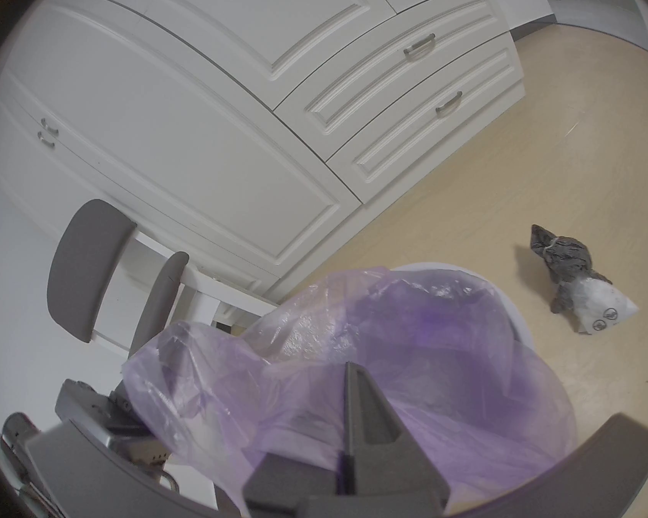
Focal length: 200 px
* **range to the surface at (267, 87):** 14.0 in
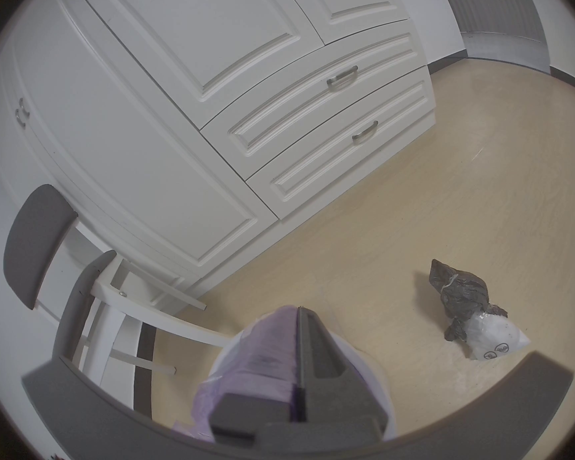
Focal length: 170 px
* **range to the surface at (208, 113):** 13.5 in
